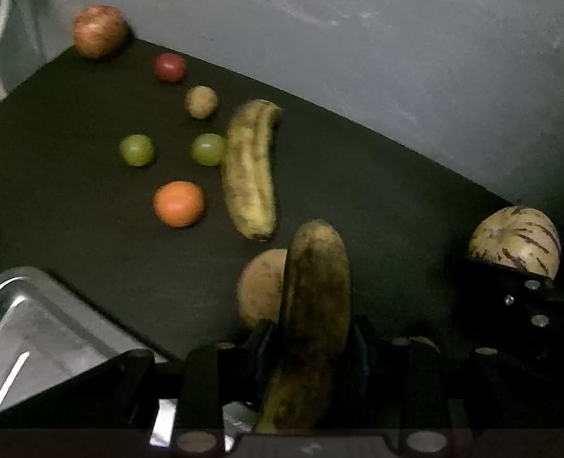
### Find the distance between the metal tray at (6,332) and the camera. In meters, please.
0.224 meters.

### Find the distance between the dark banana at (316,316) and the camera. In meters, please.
0.135 meters.

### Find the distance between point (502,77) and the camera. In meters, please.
0.230 meters.

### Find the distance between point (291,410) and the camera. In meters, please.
0.121 meters.

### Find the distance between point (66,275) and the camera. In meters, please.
0.251 meters.

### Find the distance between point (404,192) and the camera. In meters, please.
0.299 meters.

